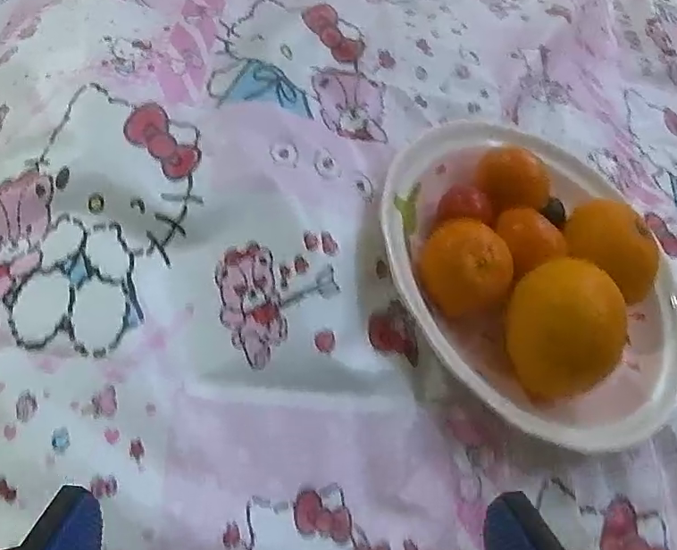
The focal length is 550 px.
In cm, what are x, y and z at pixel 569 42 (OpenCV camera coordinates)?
(20.6, -21.1, 42.9)

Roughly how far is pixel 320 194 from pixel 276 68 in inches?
3.71

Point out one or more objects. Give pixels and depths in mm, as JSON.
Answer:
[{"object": "white plate", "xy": [659, 393], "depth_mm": 255}, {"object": "small red fruit", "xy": [465, 203], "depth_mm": 273}, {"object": "cloth", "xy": [197, 357], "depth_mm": 205}]

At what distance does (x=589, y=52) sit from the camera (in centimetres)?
45.1

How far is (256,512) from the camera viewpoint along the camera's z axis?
183 mm

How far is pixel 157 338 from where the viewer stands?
0.202m

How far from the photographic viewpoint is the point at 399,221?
0.851ft

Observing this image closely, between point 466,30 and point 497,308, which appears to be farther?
point 466,30

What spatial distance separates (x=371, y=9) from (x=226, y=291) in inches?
10.48

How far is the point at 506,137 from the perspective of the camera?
1.056ft

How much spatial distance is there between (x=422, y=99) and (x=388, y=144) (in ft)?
0.159

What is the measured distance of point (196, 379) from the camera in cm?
20.1

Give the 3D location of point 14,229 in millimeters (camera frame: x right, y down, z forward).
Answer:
(-137, -23, 206)

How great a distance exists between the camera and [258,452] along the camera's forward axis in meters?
0.196

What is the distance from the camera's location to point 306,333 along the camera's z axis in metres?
0.220

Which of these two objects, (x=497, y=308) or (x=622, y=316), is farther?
(x=497, y=308)

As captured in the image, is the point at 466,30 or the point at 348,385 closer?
the point at 348,385

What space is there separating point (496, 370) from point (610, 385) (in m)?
0.076
